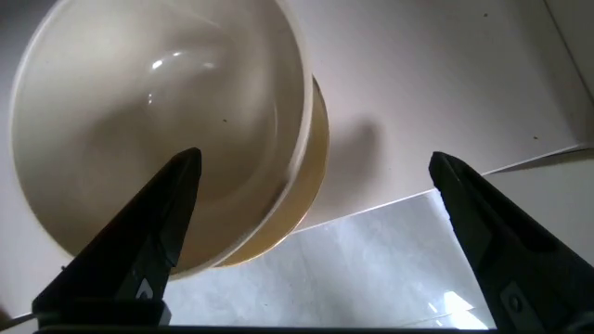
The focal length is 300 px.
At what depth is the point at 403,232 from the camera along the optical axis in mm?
555

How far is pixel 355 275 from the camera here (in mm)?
567

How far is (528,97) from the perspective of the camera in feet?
0.556

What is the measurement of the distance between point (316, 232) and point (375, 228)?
0.112m

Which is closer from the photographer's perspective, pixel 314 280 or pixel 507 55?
pixel 507 55

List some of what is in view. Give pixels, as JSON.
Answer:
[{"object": "yellowish bowl", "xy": [314, 172]}, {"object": "cream bowl", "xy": [159, 130]}]

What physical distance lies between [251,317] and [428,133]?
1.802 ft

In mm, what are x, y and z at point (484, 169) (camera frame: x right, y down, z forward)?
(111, 2, 175)

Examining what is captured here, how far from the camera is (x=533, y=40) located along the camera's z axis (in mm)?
167

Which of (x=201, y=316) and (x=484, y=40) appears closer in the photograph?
(x=484, y=40)

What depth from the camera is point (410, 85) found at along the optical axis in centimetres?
18.1

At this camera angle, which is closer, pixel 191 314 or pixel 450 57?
pixel 450 57

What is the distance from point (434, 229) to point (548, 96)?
422 mm

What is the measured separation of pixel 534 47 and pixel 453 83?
1.80 inches

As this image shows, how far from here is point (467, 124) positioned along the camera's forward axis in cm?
17.7

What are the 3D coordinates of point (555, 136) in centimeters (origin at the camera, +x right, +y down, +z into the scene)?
(14.6, -1.6, 16.7)

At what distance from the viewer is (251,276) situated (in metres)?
0.604

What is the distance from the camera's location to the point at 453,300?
52.6 centimetres
